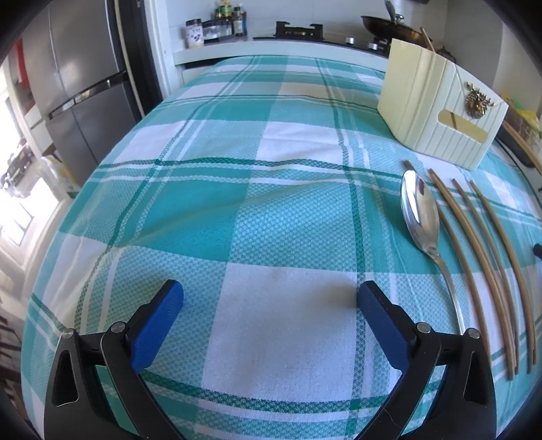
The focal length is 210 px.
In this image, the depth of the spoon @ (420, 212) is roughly 121 mm.
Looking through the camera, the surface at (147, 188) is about 159 mm away.
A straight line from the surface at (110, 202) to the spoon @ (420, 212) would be 255 mm long.
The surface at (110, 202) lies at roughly 151 mm from the camera.
